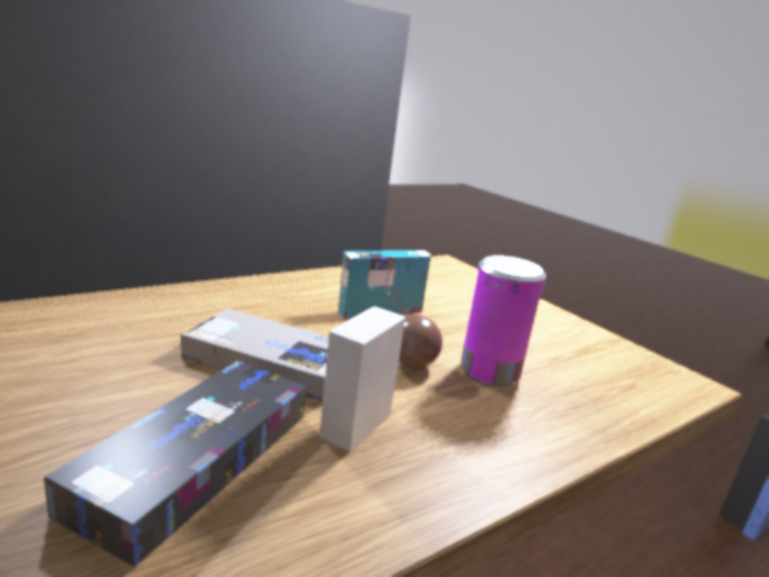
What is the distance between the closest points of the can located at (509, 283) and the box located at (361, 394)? 11.6 cm
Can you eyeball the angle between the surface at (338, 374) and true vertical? 0 deg
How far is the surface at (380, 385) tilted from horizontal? 90 deg
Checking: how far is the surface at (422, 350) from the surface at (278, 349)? 14.1 cm
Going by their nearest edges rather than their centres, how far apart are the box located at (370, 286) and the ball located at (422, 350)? 9.5 cm
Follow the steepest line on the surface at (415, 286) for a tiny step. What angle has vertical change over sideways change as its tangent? 90 deg
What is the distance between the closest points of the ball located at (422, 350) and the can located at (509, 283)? 2.4 cm
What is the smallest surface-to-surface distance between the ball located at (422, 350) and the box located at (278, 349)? 3.1 cm
